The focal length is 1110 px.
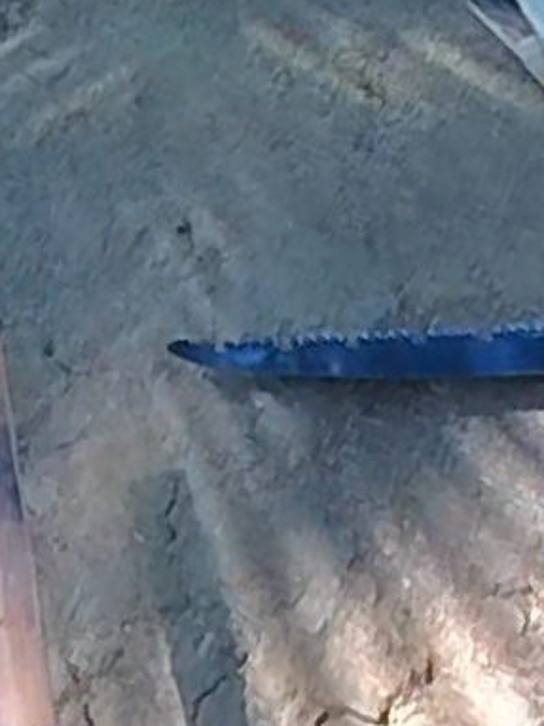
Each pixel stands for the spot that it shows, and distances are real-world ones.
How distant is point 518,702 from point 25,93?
20.88 inches

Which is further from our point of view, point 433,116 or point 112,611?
point 433,116

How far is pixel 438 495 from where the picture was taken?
0.676 m

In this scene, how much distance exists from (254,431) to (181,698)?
0.154 metres

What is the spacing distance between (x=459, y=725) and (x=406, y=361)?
200 mm

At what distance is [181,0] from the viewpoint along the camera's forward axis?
0.898 metres

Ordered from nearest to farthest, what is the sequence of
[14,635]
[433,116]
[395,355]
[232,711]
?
[14,635] < [232,711] < [395,355] < [433,116]

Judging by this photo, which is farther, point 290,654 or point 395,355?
point 395,355

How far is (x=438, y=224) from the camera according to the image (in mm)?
767

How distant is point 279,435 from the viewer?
2.229 feet

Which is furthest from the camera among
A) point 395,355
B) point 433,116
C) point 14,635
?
point 433,116

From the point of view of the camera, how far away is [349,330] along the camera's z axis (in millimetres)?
707

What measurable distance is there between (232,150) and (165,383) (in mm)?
191

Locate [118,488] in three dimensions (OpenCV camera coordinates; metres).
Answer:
(-0.091, 0.073, 0.673)

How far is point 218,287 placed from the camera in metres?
0.732

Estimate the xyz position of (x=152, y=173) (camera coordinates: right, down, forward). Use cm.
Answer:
(-8.5, -13.5, 78.5)

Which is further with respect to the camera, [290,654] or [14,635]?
[290,654]

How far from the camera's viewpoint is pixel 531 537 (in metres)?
0.664

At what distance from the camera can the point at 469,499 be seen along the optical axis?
0.676m

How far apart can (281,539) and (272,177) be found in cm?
26.3

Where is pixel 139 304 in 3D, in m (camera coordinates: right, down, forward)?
(-0.088, -0.039, 0.737)

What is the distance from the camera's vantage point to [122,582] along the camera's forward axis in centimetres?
64.1

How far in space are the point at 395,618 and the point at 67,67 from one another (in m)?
0.475
